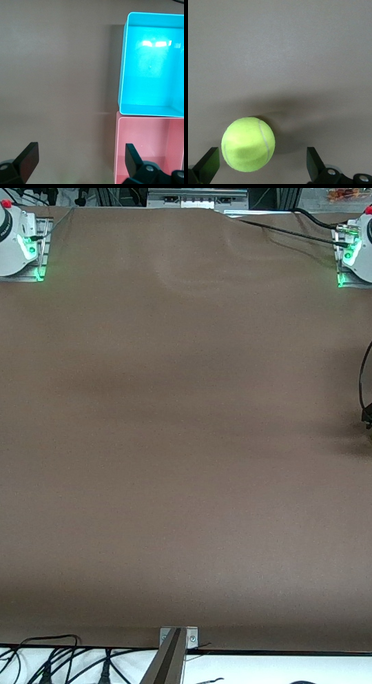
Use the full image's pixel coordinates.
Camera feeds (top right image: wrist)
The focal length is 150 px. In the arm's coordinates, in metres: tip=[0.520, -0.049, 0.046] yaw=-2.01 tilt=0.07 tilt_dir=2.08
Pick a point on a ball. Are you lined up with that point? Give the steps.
Ball: at (248, 144)
Where the gripper would land: (263, 148)
Gap right in the picture ~ -0.016 m
Gap up in the picture ~ 0.007 m
Picture right, in the arm's axes = (cos(yaw), sin(yaw)) = (cos(-2.01), sin(-2.01)) = (-0.425, -0.905)
Picture up, in the arm's axes = (-sin(yaw), cos(yaw)) = (0.905, -0.425)
Move = gap right * picture right + gap up * picture up = -0.016 * (-0.425, -0.905) + 0.007 * (0.905, -0.425) = (0.013, 0.012) m
New position = tip + move = (0.520, -0.049) + (0.013, 0.012) = (0.533, -0.037) m
Distance to move = sqrt(0.013**2 + 0.012**2) = 0.018 m
Lined up (within 0.02 m)? 0.018 < 0.02, so yes
